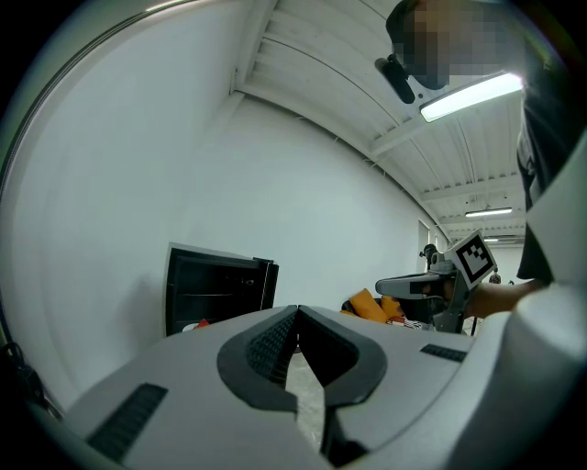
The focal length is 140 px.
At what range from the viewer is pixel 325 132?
1.573m

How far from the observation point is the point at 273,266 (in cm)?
57.7

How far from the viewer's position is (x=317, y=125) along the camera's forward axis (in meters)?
1.540

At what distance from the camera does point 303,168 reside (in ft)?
4.595

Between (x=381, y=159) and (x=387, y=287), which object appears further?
(x=381, y=159)

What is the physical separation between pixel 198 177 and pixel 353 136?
191.9cm

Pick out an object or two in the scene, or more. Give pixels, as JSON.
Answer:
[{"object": "fridge", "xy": [215, 285]}, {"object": "slice", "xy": [201, 324]}]

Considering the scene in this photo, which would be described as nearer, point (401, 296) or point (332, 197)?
point (401, 296)

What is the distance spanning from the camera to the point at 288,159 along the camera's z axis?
1340 mm

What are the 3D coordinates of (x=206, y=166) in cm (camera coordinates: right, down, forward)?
(-77.2, -59.4, 101.0)

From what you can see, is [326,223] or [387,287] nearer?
[387,287]

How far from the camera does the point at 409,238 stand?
2.206 meters

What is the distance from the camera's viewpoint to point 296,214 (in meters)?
1.337

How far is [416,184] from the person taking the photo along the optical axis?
2.108m

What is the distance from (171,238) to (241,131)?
1.179 m

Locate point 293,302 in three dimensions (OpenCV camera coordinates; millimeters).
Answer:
(-19, 659, 1269)

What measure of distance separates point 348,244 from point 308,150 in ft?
3.927

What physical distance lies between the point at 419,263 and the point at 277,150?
3360 mm
